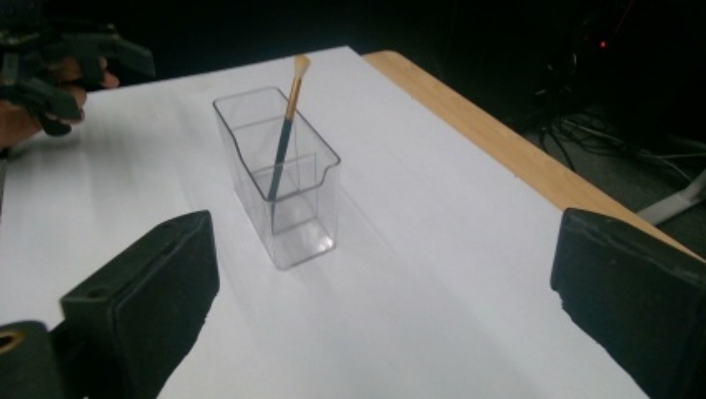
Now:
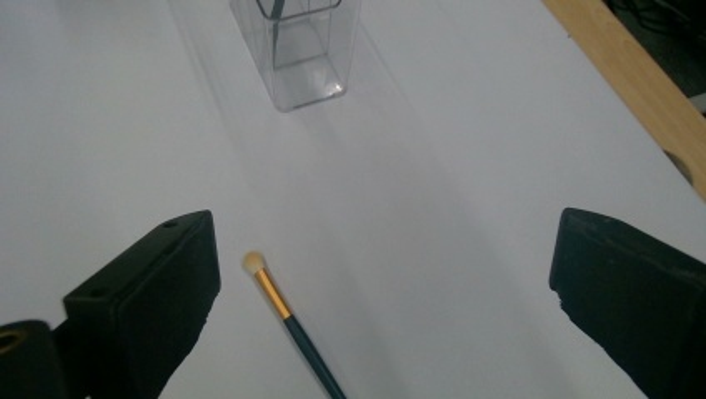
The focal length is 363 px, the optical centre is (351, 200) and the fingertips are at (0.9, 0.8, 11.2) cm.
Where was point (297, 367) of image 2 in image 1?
out of view
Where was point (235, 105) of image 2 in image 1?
[240, 269]
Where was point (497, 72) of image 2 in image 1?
[462, 212]
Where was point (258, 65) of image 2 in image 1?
[260, 233]
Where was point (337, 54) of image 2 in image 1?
[325, 215]
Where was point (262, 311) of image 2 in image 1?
out of view
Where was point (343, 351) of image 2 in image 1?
out of view
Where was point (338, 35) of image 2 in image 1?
[325, 201]
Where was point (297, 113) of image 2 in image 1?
[295, 270]
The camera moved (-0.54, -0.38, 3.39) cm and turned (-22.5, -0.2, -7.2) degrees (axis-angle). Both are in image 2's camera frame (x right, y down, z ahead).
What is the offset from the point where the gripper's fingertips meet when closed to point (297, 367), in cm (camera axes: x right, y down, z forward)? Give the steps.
Same point in image 1: out of view, so can't triangulate
Depth: about 21.6 cm
Right of the camera = (x - centre x) * depth / focal length = (297 - 351) * 21.6 / 363 = -3.2 cm
Down from the camera = (y - centre y) * depth / focal length = (367 - 200) * 21.6 / 363 = 9.9 cm
From the fingertips = (right, down, depth) - fingertips = (-3.2, 9.9, 21.6) - (0.9, 0.8, 11.2) = (-4.1, 9.1, 10.4) cm
Would the fingertips close on that exact spot? no
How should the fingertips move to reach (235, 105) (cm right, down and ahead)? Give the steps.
Same point in image 1: (240, 269)
Lens distortion: small
With the camera's turn undone = (240, 269) rotated by (22.5, 0.2, 7.2) degrees = (241, 110)
Parallax in x = 241 - 235 = 6 px, too small to triangulate
Depth: about 27.6 cm
Right of the camera = (x - centre x) * depth / focal length = (235 - 351) * 27.6 / 363 = -8.8 cm
Down from the camera = (y - centre y) * depth / focal length = (105 - 200) * 27.6 / 363 = -7.2 cm
From the fingertips = (right, down, depth) - fingertips = (-8.8, -7.2, 27.6) - (0.9, 0.8, 11.2) = (-9.7, -8.0, 16.4) cm
Would the fingertips close on that exact spot? no
